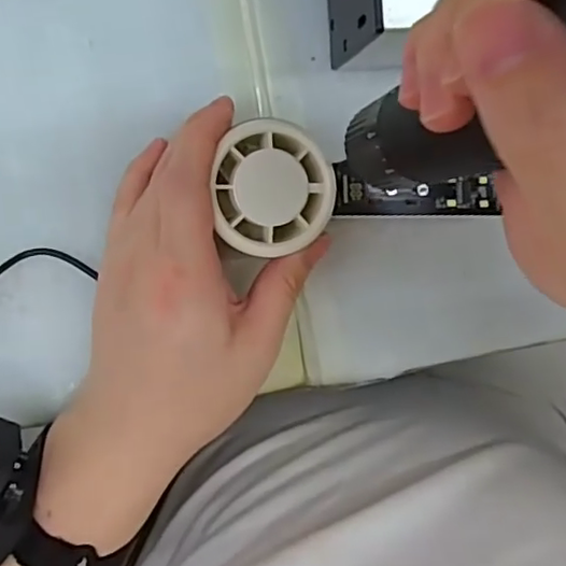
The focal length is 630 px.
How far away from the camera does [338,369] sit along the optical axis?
0.334 meters

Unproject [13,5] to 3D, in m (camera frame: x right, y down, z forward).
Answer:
(-0.138, -0.141, 0.288)

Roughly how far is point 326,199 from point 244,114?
0.074 m

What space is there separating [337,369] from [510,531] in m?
0.096

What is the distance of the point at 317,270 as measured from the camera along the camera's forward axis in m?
0.328

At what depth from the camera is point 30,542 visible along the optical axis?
267 millimetres

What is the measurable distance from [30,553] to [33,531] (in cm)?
1.1

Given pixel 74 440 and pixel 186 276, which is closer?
pixel 186 276

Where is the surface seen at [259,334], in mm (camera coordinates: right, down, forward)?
(-11, 20, 270)

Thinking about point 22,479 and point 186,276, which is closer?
point 186,276

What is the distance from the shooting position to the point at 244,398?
0.275 metres

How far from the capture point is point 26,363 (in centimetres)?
30.7

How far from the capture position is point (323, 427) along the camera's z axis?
0.354 meters

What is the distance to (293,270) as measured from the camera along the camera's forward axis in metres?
0.277

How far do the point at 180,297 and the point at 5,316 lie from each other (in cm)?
11.5

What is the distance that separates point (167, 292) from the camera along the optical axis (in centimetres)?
24.4

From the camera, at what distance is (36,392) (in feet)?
1.017

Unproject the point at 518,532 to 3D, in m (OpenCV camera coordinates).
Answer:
(0.089, 0.095, 0.282)

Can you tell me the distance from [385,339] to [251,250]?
0.375 feet

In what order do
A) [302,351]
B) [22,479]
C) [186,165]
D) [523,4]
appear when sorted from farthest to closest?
[302,351], [22,479], [186,165], [523,4]

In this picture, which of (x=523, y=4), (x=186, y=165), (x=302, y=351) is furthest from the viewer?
(x=302, y=351)
